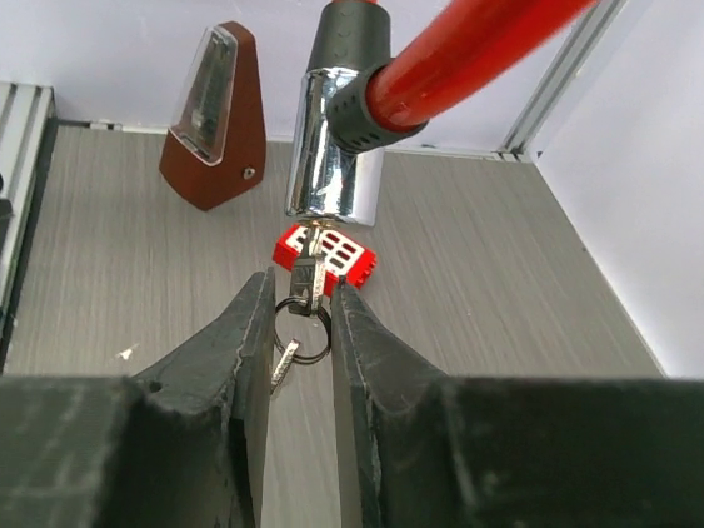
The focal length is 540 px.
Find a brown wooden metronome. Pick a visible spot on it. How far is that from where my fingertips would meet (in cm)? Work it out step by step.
Where the fingertips would meet: at (303, 290), depth ≈ 14.9 cm
Brown wooden metronome: at (213, 158), depth ≈ 60.5 cm
Ahead = object depth - fingertip depth = 60.5 - 14.9 = 45.6 cm
Right of the fingertips ≈ -11.0 cm
Down from the fingertips ≈ -9.6 cm
Straight-line distance = √(ahead² + right² + down²) = √(45.6² + (-11.0)² + (-9.6)²) = 47.9 cm
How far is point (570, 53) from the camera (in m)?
0.797
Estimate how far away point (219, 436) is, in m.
0.065
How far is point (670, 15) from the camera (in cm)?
66.3
